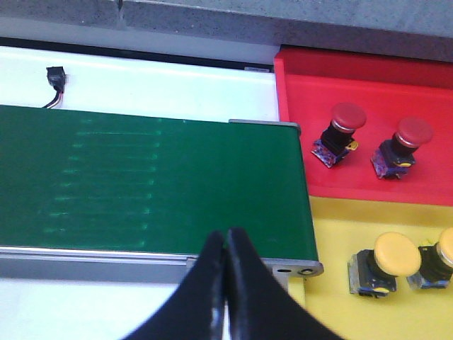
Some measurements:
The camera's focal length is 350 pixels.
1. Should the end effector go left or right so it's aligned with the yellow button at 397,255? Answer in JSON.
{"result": "right"}
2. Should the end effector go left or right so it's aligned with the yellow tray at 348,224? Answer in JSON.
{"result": "right"}
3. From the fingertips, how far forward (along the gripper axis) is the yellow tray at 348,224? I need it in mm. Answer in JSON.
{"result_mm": 240}
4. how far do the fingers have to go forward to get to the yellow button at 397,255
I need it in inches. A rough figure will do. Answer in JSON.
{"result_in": 6}
